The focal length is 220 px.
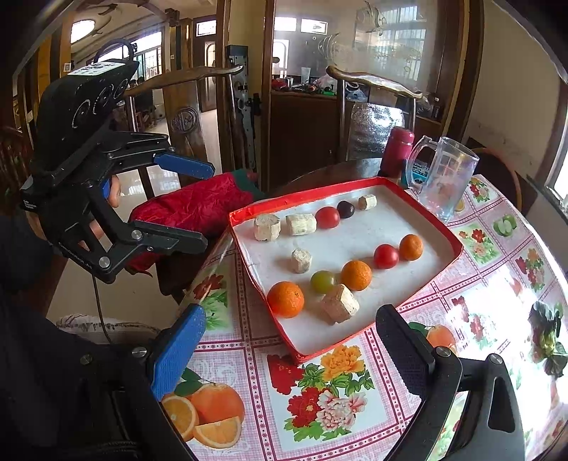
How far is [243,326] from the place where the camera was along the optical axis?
0.204 metres

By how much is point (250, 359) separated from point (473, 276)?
0.345 meters

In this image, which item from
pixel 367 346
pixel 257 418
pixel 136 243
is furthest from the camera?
pixel 367 346

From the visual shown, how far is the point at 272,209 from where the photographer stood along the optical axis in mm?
307

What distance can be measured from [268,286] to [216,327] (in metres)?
0.073

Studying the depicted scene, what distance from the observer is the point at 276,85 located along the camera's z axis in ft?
3.305

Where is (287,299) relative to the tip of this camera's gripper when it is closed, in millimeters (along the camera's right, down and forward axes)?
(-3, 14, 64)

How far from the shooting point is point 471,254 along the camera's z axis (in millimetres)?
290

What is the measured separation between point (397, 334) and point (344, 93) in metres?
0.759

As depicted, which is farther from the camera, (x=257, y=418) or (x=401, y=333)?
(x=257, y=418)

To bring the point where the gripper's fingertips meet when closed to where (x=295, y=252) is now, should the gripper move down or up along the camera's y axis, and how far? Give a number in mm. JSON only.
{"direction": "up", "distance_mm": 27}

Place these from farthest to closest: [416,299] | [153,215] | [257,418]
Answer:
[153,215], [416,299], [257,418]

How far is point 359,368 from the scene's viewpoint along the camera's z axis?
0.581 ft

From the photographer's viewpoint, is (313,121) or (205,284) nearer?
(205,284)

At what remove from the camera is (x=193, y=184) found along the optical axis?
696mm

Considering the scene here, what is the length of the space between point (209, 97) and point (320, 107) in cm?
334.8

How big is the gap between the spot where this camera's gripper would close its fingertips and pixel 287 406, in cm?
10.7

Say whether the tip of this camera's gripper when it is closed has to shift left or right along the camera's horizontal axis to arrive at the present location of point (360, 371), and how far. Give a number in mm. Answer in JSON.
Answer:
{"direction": "right", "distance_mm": 67}

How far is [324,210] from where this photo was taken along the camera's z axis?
0.294 meters

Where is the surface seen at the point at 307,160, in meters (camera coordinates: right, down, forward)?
(0.108, -0.505, 1.252)

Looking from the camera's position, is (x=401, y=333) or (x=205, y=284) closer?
(x=401, y=333)

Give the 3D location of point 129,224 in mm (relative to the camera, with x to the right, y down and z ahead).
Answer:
(-100, -12, 109)

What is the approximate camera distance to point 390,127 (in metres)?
0.666

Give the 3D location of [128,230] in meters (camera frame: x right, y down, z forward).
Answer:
(-0.099, -0.008, 0.107)

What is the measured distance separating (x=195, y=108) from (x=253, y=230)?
0.604 m

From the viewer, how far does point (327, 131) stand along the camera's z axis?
1099mm

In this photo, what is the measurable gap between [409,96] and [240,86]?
0.845 metres
